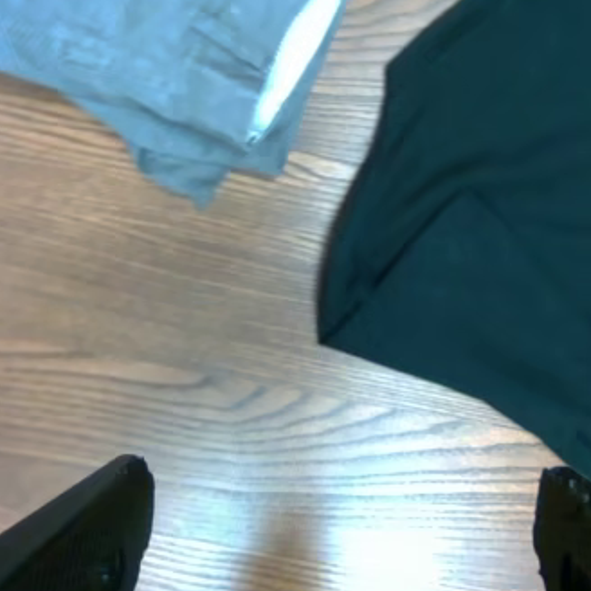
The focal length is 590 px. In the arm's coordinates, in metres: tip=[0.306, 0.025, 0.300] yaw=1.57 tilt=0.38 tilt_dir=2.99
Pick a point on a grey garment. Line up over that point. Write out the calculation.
Grey garment: at (148, 33)
Spot straight below the gripper: (319, 294)
Offset right in the picture ~ -0.095 m
Offset up in the picture ~ 0.151 m
Picture right, in the arm's axes = (cos(yaw), sin(yaw)) = (cos(1.57), sin(1.57)) = (0.001, 1.000)
Picture up, in the arm's axes = (-sin(yaw), cos(yaw)) = (-1.000, 0.001)
Move = offset right * picture right + offset up * picture up = -0.095 * (0.001, 1.000) + 0.151 * (-1.000, 0.001) = (-0.151, -0.095) m
New position = tip + move = (0.306, 0.025) + (-0.151, -0.095) = (0.155, -0.070) m
Length of the move = sqrt((-0.151)**2 + (-0.095)**2) = 0.178 m
Lined up to begin with (within 0.02 m)? 0.178 >= 0.02, so no
